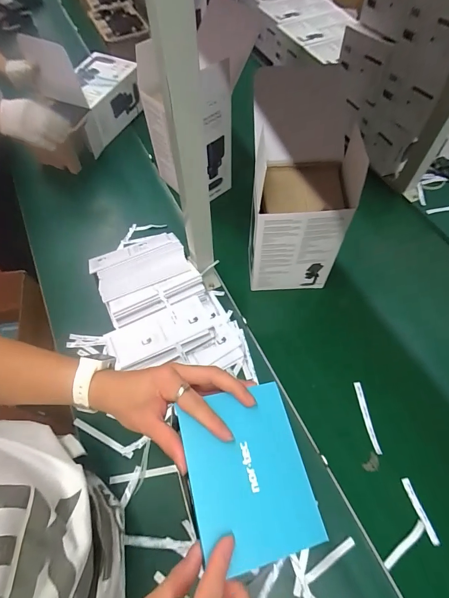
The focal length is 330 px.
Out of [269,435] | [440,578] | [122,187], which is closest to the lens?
[269,435]

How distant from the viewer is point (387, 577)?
0.464 meters

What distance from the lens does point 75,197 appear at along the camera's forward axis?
2.907 ft

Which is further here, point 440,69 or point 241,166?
point 241,166

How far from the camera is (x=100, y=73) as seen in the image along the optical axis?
2.971ft

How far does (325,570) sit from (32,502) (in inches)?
16.00

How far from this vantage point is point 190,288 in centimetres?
64.7

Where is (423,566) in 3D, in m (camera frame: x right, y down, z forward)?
(0.286, 0.384, 0.477)

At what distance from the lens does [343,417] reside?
1.884 ft

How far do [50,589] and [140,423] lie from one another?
14.0cm

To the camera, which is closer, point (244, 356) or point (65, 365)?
point (65, 365)

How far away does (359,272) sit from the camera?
0.816 meters

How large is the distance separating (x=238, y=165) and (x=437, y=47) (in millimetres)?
425

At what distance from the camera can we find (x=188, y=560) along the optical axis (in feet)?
0.936

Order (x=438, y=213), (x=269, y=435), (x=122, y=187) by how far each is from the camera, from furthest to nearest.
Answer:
(x=122, y=187) > (x=438, y=213) > (x=269, y=435)

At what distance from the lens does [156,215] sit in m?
0.877

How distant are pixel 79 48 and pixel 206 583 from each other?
74.65 inches

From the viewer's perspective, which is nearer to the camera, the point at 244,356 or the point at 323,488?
the point at 323,488

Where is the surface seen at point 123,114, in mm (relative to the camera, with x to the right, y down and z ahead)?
(-277, -509, 916)

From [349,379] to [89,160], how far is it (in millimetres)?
849

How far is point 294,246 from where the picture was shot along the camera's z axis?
0.566 metres

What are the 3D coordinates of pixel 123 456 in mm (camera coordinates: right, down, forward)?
(-164, 255, 540)

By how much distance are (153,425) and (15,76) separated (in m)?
1.015
